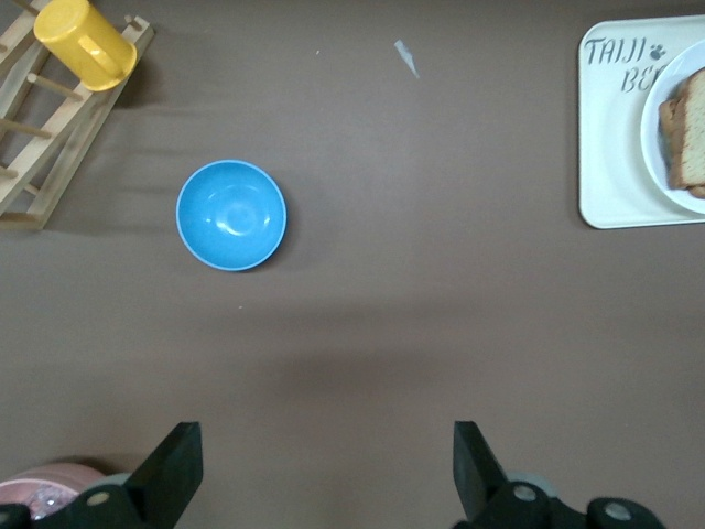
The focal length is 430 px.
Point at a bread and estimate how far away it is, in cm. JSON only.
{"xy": [689, 143], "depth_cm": 51.5}
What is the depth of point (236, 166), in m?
0.524
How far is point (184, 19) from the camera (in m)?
0.544
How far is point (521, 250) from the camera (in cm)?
58.2
